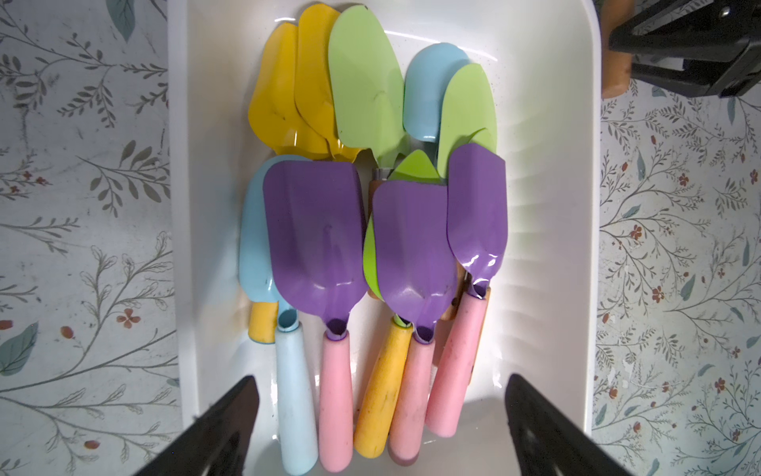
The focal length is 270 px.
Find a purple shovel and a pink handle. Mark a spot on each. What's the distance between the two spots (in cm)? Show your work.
Purple shovel: pixel (477, 212), depth: about 18.4 cm
Pink handle: pixel (337, 397), depth: about 17.4 cm
Gap in the image plane: about 14.8 cm
Depth gap = 18.4 - 17.4 = 1.0 cm
Distance = sqrt(gap in the image plane^2 + depth gap^2) = sqrt(14.8^2 + 1.0^2) = 14.8 cm
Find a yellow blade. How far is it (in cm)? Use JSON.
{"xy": [281, 129], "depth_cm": 16.5}
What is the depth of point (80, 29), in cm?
16.3
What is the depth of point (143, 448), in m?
0.18
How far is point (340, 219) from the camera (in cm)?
16.4
